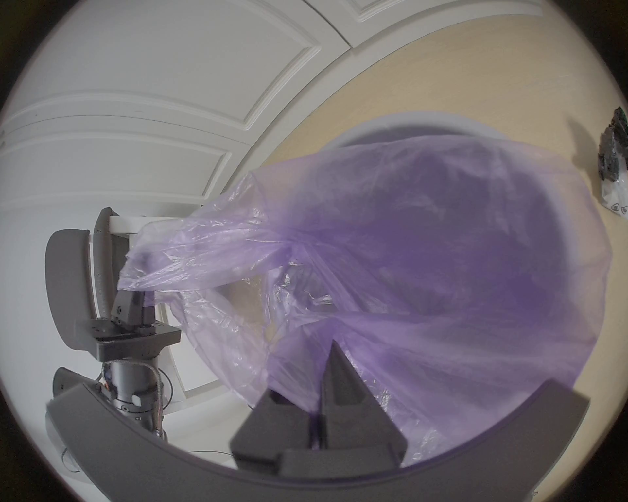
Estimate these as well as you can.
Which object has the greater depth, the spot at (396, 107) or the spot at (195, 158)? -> spot at (195, 158)
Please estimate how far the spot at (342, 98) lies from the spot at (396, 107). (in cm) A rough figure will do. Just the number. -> 16
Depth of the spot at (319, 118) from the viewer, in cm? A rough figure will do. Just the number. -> 41
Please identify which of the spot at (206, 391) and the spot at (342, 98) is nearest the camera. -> spot at (206, 391)
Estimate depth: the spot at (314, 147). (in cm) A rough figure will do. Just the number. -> 43
